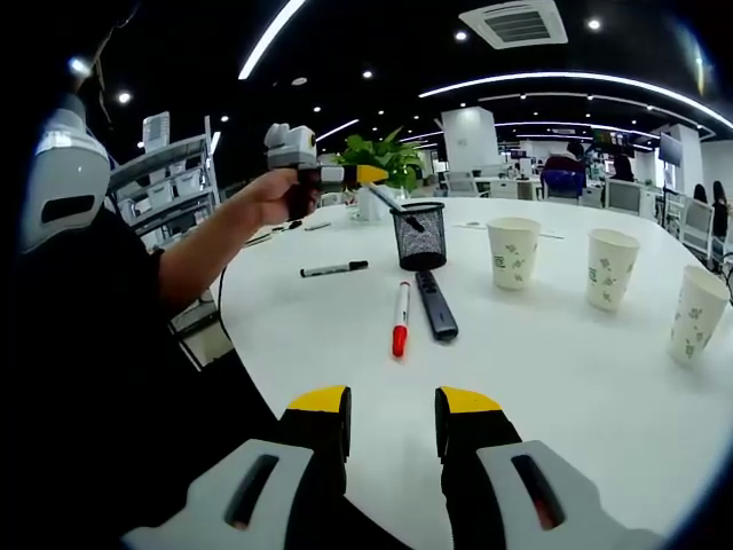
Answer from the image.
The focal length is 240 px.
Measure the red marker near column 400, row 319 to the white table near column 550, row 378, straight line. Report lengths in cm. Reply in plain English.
The distance from the red marker near column 400, row 319 to the white table near column 550, row 378 is 15.7 cm.

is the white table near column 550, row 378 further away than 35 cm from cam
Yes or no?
no

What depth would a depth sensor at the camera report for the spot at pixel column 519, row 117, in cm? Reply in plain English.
The spot at pixel column 519, row 117 appears at a camera distance of 452.3 cm.

